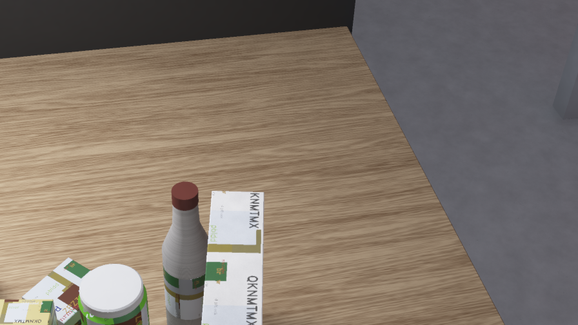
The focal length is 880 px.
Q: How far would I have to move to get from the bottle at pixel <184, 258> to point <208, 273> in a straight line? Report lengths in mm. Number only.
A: 224
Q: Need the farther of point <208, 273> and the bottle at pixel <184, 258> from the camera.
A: bottle at pixel <184, 258>
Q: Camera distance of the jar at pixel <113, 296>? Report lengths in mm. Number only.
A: 1008
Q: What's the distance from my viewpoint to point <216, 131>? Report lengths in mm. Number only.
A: 1428
